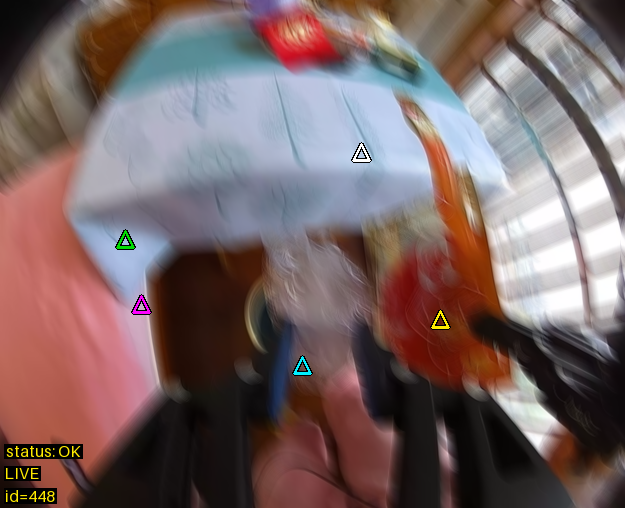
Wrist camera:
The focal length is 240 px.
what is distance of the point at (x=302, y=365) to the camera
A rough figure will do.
About 13 cm.
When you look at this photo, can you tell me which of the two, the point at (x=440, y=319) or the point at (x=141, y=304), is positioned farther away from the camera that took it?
The point at (x=141, y=304).
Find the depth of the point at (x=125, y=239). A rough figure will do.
About 23 cm.
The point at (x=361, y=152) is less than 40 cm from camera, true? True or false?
True.
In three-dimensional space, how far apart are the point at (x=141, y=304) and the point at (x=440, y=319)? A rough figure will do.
About 54 cm.
